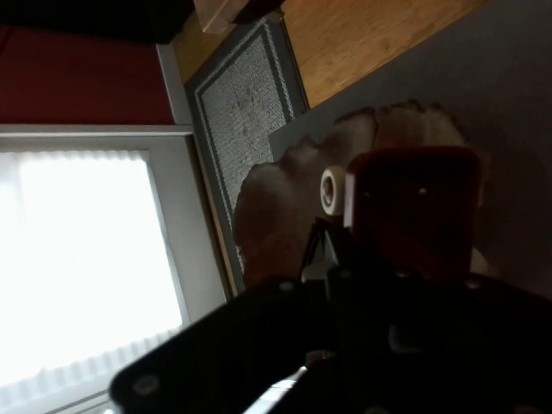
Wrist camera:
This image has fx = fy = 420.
distance from camera to the surface at (x=203, y=141) = 2.26 m
distance camera to the surface at (x=207, y=299) = 2.14 m
the surface at (x=154, y=129)-the surface at (x=528, y=118) closer to camera = the surface at (x=528, y=118)
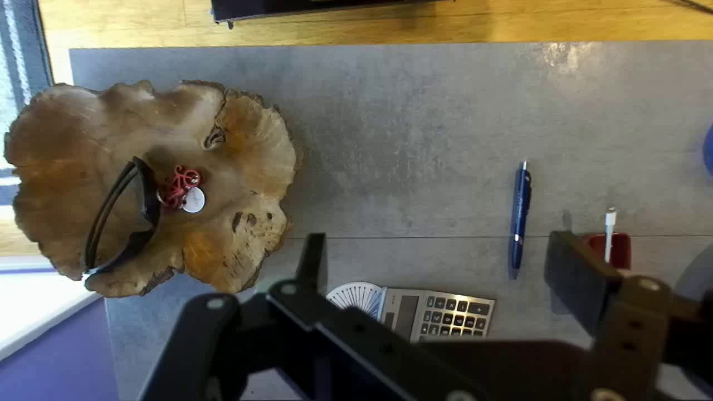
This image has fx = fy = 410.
distance from camera to the surface at (x=330, y=241) = 0.50 m
distance camera to the surface at (x=27, y=149) = 0.44 m
the surface at (x=465, y=275)-the surface at (x=177, y=104) closer to camera = the surface at (x=177, y=104)
